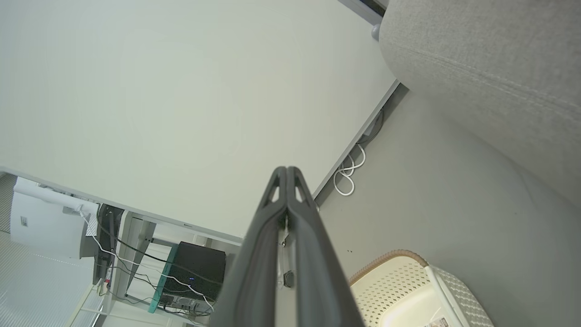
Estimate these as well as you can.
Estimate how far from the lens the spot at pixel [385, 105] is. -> approx. 82cm
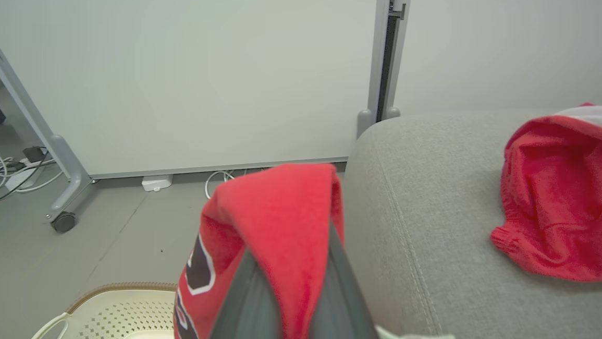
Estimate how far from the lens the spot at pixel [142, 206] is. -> approx. 81cm
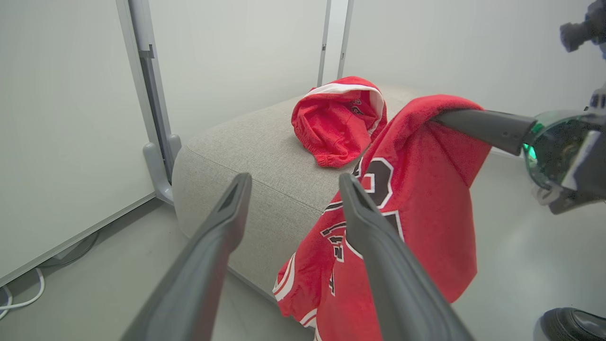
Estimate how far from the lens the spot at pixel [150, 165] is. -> approx. 68cm
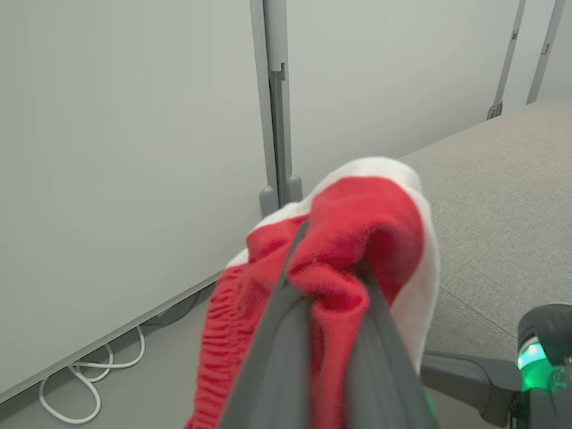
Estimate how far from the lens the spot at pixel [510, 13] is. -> approx. 111cm
